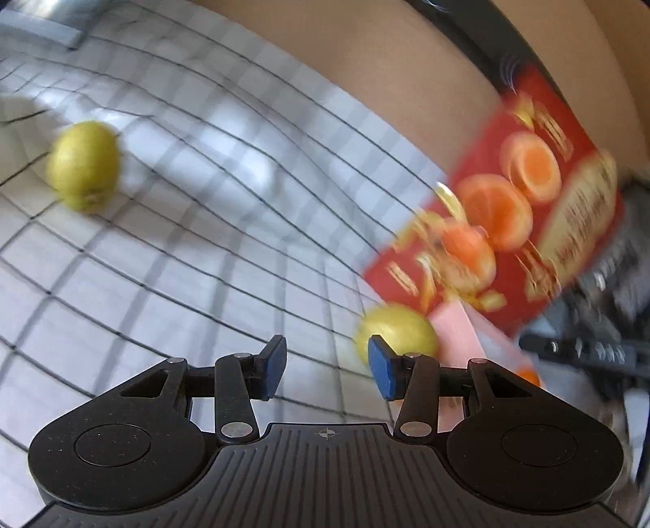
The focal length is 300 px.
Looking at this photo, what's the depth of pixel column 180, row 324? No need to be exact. Approx. 16 centimetres
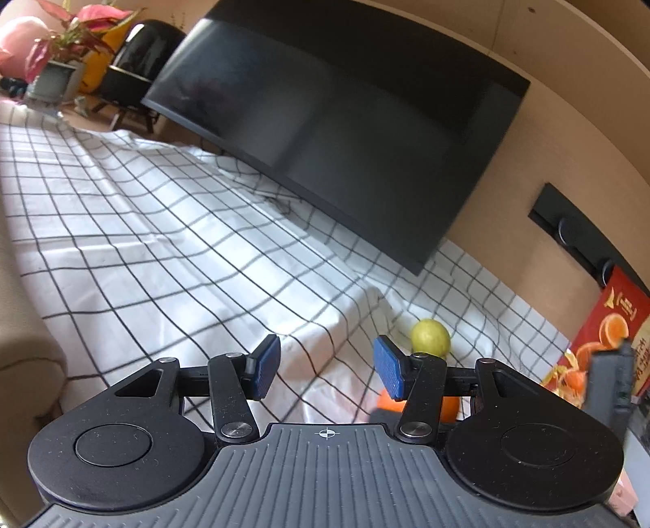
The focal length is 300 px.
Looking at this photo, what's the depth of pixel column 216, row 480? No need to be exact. Approx. 4 centimetres
